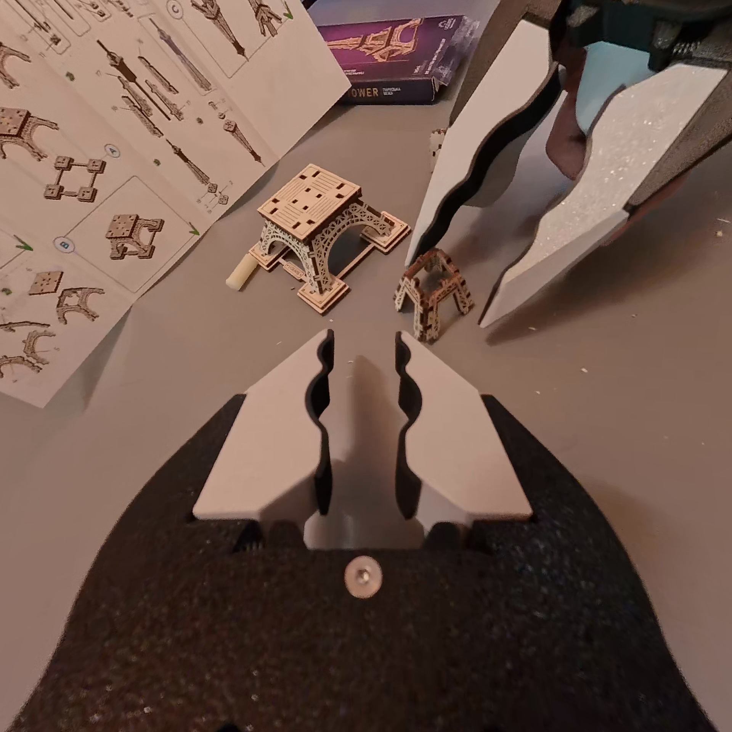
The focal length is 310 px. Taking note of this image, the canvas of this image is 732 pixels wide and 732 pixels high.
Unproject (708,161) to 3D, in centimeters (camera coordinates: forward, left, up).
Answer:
(18.0, -20.0, 11.9)

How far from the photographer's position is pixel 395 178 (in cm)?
22.8

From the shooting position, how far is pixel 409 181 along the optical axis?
22.3 cm

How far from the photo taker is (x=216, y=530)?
6.0 centimetres

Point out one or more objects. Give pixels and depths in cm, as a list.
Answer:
- short cream stick [241, 273]: 21.1 cm
- unfolded instruction sheet [119, 158]: 20.5 cm
- purple box [396, 59]: 25.5 cm

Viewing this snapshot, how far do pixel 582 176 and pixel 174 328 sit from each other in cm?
24.0

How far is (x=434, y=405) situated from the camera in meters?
0.092

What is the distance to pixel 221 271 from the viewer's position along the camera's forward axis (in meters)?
0.226

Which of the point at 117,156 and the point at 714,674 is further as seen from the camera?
the point at 117,156

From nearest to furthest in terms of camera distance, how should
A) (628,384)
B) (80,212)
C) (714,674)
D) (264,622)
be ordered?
(264,622) → (714,674) → (628,384) → (80,212)

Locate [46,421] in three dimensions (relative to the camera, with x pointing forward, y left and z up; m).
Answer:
(0.203, 0.212, -0.036)

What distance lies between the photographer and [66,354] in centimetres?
19.4

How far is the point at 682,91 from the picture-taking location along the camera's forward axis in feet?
0.321

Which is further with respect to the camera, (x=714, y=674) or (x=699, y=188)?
(x=699, y=188)

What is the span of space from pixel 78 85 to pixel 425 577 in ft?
1.018

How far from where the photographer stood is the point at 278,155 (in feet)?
0.862

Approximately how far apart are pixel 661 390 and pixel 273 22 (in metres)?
0.351

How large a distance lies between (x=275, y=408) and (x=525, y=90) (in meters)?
0.154
